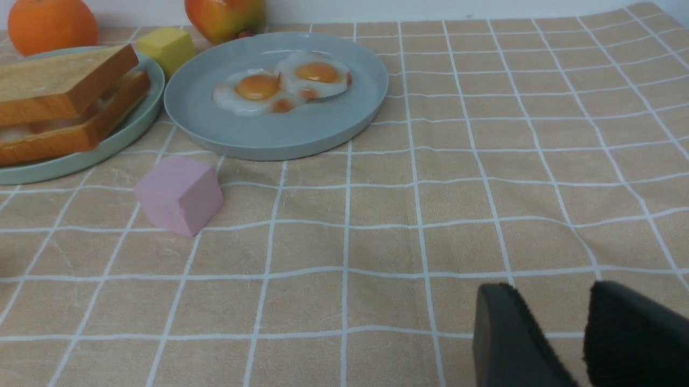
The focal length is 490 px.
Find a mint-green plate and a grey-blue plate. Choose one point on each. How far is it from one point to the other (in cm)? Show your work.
Mint-green plate: pixel (25, 173), depth: about 34.6 cm
Grey-blue plate: pixel (297, 133), depth: about 39.1 cm
Offset across the image: about 19.0 cm
Depth offset = 39.1 - 34.6 = 4.5 cm
Total distance = sqrt(offset across the image^2 + depth offset^2) = sqrt(19.0^2 + 4.5^2) = 19.5 cm
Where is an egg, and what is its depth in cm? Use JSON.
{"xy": [314, 77], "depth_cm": 43.0}
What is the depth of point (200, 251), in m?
0.305
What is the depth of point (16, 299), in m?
0.283
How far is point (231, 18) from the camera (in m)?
0.464
